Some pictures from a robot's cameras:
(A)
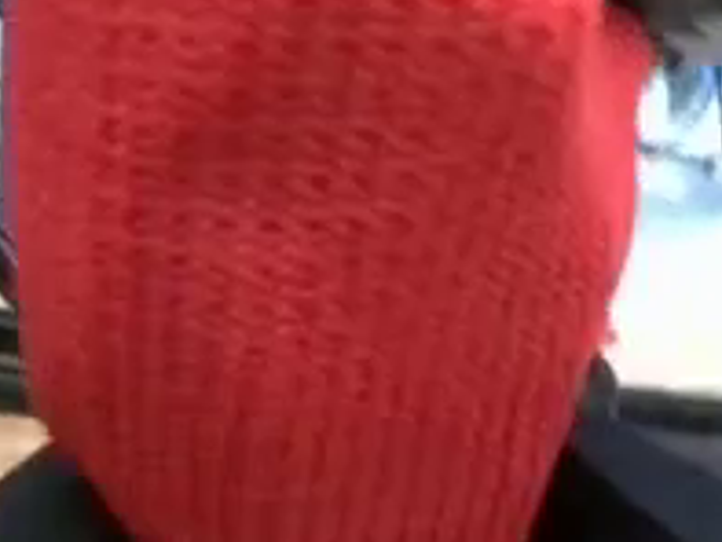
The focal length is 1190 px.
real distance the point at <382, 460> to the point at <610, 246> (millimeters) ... 20
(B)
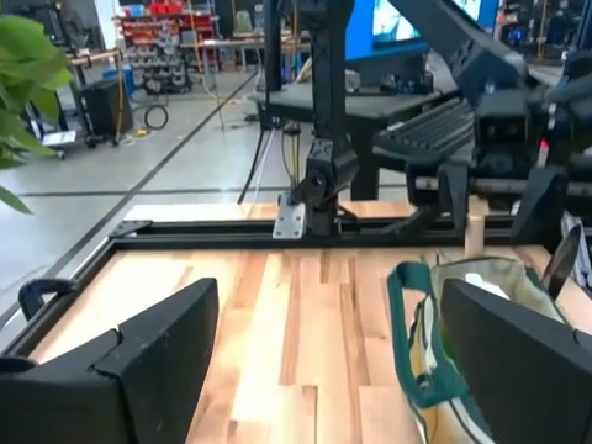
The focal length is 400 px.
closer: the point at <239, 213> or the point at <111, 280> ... point at <111, 280>
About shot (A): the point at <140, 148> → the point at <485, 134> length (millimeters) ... 20
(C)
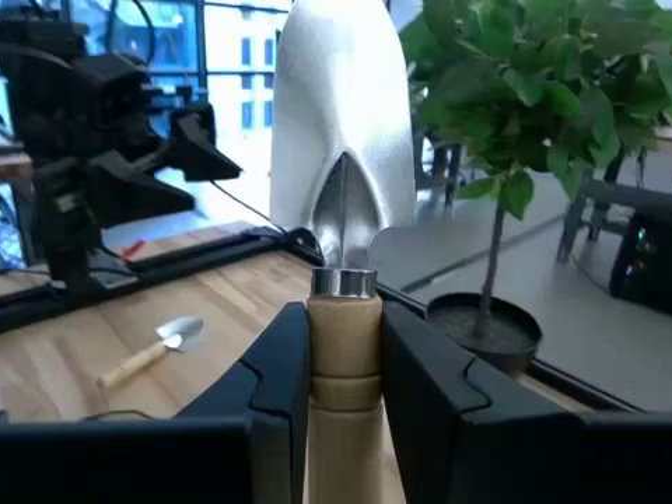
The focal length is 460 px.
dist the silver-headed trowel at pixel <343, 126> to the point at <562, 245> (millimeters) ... 3436
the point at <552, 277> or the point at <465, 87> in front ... point at <465, 87>
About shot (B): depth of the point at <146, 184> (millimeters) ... 3094
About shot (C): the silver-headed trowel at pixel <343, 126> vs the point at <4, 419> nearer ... silver-headed trowel at pixel <343, 126>
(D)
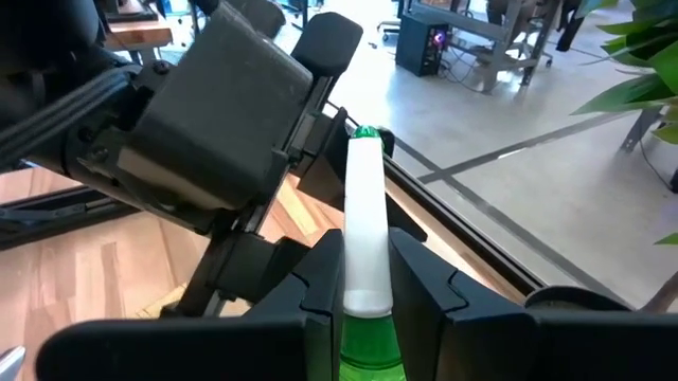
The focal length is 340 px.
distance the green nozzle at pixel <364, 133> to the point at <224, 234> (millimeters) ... 73
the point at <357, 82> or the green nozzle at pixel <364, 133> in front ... green nozzle at pixel <364, 133>
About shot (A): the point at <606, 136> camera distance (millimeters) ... 79
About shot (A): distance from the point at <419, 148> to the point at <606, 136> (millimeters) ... 16
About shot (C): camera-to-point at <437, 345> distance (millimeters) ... 84
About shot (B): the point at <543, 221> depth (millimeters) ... 355
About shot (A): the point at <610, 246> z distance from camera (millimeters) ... 79
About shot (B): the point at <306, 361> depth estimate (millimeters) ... 461
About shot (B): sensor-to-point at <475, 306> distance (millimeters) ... 90
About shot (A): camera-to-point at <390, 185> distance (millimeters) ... 71
